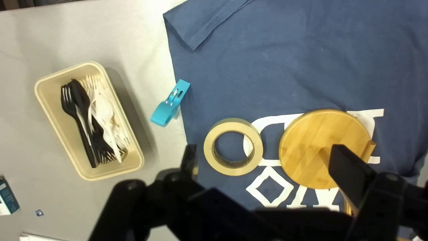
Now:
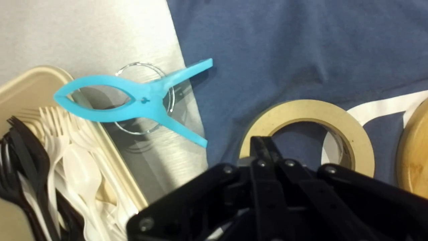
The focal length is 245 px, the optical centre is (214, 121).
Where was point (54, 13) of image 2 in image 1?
[95, 24]
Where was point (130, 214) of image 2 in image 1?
[125, 132]
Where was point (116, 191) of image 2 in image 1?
[120, 121]
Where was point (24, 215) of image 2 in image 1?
[76, 122]
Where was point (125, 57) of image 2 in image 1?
[130, 55]
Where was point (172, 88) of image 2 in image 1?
hidden
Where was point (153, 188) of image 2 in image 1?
[138, 122]
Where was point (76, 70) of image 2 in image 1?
[104, 56]
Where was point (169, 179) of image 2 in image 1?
[146, 119]
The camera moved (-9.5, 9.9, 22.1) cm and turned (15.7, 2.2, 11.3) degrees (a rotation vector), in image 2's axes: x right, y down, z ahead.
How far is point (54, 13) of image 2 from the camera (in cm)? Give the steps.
Same point in image 1: (95, 24)
Lens distortion: small
With the camera's turn undone = (95, 24) rotated by (-15.7, -2.2, -11.3) degrees = (80, 119)
Disparity in y = 119 - 13 = 106 px
Pixels from centre = 119 - 121 = -2 px
Depth = (focal length * move down - pixels from centre * move ahead) / disparity = (245 * 9.9 - (-2) * 22.1) / 106 = (2425.5 - (-44.2)) / 106 = 2469.7 / 106 = 23.3 cm
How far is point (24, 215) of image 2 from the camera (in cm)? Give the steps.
Same point in image 1: (76, 122)
Lens distortion: small
With the camera's turn undone = (76, 122) rotated by (-15.7, -2.2, -11.3) degrees = (65, 222)
Disparity in x = 65 - 24 = 41 px
Pixels from centre = 65 - 214 = -149 px
Depth = (focal length * move right - pixels from centre * move ahead) / disparity = (245 * (-9.5) - (-149) * 22.1) / 41 = (-2327.5 - (-3292.9)) / 41 = 965.4 / 41 = 23.5 cm
